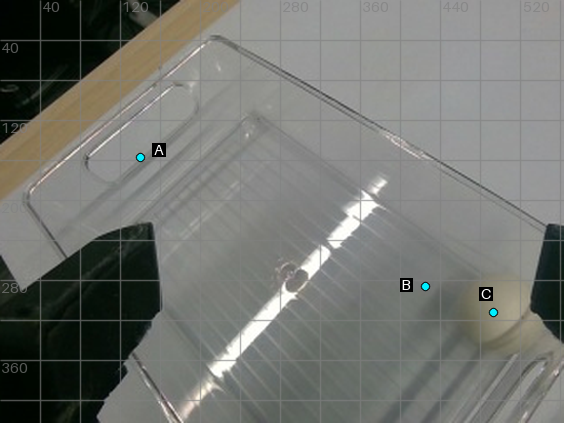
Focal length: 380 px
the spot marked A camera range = 34.3 centimetres.
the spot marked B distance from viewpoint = 23.0 centimetres.
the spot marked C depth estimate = 17.5 centimetres.
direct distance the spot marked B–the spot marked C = 5.6 centimetres.
